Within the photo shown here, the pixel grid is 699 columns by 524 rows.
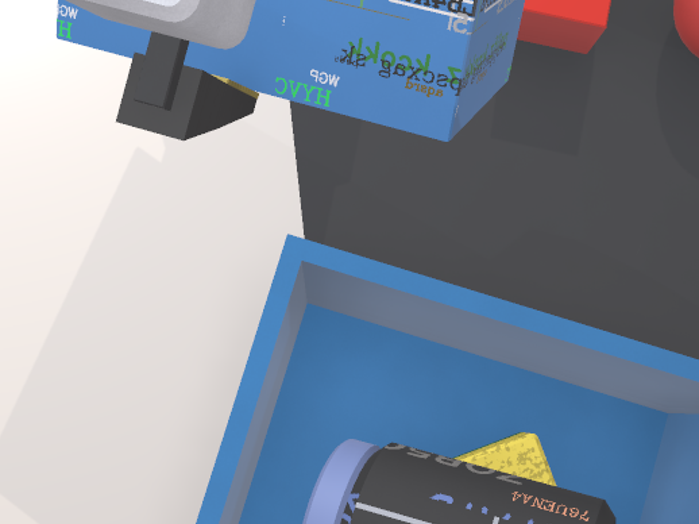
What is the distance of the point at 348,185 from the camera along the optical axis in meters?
0.589

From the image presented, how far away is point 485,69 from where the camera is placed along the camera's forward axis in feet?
1.466

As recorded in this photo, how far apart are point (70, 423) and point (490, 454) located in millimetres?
201

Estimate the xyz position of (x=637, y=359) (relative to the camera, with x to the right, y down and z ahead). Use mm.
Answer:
(101, 34, 411)

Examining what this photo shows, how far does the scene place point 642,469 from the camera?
573mm

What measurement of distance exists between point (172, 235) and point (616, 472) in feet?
0.806

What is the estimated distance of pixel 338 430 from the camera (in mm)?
571

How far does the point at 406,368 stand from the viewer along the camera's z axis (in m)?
0.576

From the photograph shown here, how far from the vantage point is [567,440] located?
0.573 meters

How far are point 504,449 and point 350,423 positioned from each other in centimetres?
7.7

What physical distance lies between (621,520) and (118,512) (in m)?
0.242

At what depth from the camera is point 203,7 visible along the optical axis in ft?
1.069

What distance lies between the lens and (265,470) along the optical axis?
1.865 ft

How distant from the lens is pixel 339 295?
493 millimetres

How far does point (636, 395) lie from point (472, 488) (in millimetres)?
109

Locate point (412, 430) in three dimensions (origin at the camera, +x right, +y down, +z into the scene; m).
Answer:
(0.030, 0.081, 0.572)

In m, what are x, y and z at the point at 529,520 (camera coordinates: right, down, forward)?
(0.069, 0.099, 0.451)
